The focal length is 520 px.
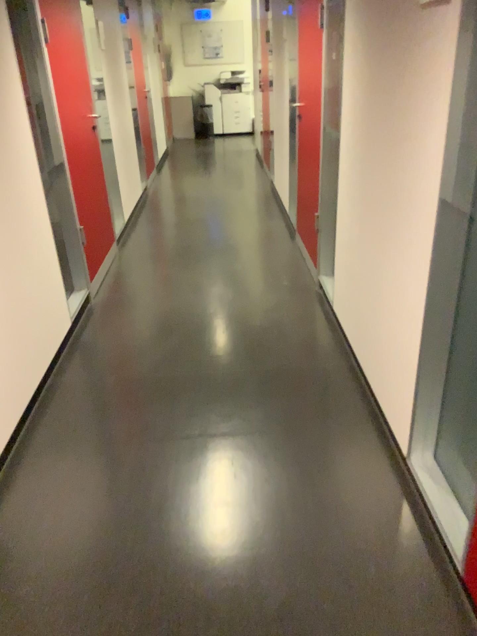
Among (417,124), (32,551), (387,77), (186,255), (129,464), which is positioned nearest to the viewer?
(417,124)

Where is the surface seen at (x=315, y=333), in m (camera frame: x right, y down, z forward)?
(0.44, 0.12, 2.91)

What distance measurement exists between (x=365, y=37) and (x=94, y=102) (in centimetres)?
234

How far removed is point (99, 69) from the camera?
3.90m

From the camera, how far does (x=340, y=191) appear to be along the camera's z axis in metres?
2.74

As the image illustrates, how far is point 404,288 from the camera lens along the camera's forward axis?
5.73 feet

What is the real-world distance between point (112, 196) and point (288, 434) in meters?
2.80

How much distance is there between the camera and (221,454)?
2.04m

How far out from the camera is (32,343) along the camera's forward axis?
7.65 feet

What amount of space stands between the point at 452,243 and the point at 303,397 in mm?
1136

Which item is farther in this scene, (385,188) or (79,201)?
(79,201)

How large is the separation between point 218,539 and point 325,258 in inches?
77.3

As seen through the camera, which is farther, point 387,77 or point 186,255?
point 186,255

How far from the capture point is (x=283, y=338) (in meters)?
2.89

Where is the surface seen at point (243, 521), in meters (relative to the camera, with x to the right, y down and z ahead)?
(0.02, 0.70, 1.75)

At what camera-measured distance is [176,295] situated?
347cm

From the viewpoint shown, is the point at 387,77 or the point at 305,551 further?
the point at 387,77

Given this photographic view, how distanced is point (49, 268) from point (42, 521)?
1.28 metres

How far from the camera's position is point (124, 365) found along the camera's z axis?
2699 millimetres

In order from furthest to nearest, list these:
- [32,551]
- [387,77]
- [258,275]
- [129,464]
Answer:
[258,275], [129,464], [387,77], [32,551]

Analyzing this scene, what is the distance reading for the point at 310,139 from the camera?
11.0ft

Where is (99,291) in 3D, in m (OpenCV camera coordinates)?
(-0.95, -0.14, 3.59)

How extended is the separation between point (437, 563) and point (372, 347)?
0.83 metres
